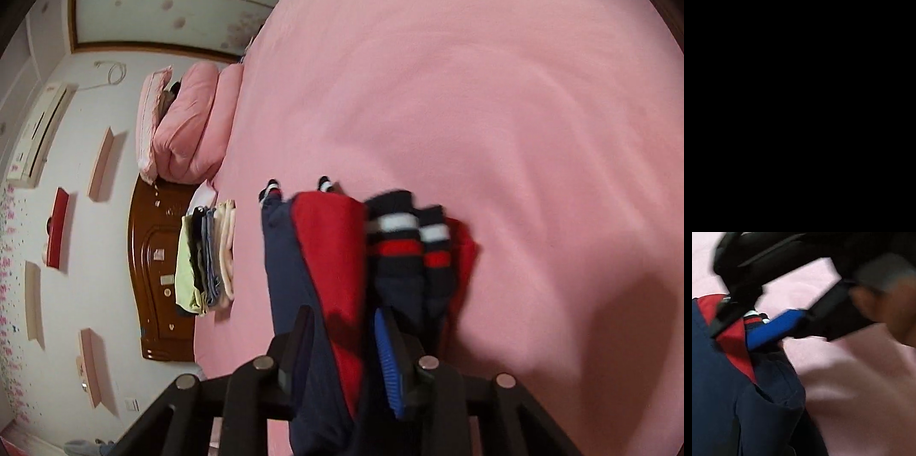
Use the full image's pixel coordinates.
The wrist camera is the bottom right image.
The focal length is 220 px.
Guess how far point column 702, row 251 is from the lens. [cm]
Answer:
50.3 cm
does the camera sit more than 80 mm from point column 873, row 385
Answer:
yes
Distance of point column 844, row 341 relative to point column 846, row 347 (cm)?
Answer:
0.8 cm
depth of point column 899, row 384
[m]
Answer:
0.180 m
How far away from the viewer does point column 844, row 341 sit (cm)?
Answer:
22.0 cm
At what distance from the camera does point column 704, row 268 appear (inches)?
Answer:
16.2 in
